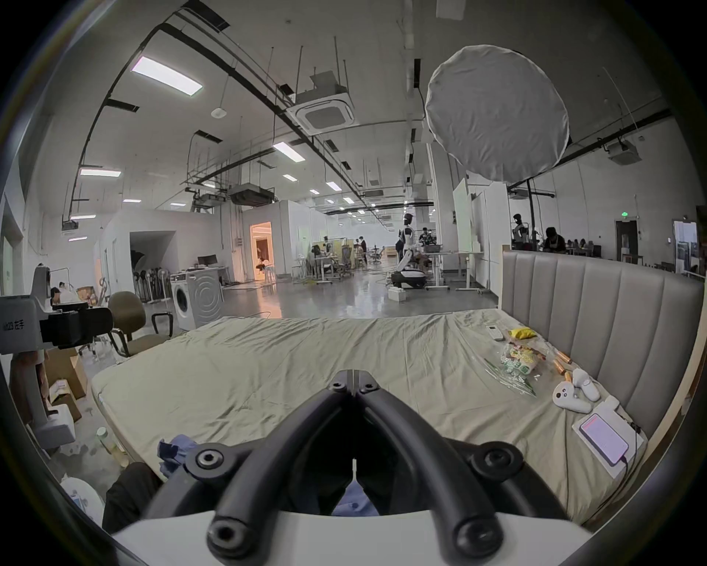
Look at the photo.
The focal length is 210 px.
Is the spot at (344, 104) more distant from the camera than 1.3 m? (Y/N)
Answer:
Y
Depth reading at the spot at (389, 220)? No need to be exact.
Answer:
~7.5 m
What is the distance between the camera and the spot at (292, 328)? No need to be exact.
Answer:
~1.1 m
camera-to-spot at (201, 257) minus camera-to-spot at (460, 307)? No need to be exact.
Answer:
~3.4 m
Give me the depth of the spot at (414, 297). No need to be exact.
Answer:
~3.5 m
